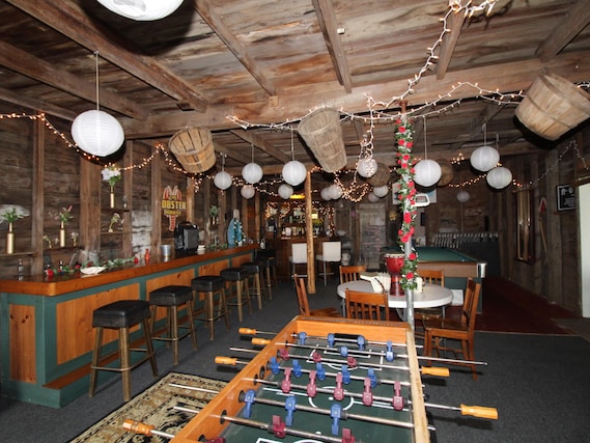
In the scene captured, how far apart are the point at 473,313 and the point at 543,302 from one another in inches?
164

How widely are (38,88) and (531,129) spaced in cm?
461

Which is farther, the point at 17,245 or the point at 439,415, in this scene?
the point at 17,245

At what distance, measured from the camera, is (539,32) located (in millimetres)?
2500

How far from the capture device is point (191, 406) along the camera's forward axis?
2.63 metres

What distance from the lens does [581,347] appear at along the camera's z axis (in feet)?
12.3

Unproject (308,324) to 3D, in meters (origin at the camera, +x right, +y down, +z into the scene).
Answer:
(0.09, 0.68, 2.09)

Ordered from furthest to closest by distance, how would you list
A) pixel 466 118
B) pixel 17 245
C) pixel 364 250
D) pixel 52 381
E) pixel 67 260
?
pixel 364 250 → pixel 466 118 → pixel 67 260 → pixel 17 245 → pixel 52 381

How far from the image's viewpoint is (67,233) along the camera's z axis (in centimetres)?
382

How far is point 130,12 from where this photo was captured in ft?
4.00

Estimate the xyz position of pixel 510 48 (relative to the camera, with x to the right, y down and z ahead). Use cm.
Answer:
(185, -149, 273)

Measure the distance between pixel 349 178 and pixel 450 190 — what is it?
313 cm

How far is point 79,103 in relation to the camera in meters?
3.63

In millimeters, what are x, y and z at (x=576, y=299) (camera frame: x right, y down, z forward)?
(4503, 1247, 5112)

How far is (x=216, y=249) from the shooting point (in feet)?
18.9

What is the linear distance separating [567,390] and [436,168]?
2.49 meters

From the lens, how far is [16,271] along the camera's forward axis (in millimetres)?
3235

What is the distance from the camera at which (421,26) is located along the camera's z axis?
7.75 feet

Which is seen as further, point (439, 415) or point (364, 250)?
point (364, 250)

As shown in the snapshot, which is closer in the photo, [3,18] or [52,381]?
[3,18]

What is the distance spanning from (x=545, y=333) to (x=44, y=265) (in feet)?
20.2

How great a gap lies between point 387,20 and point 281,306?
4.63 metres

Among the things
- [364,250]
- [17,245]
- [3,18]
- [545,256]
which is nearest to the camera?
[3,18]
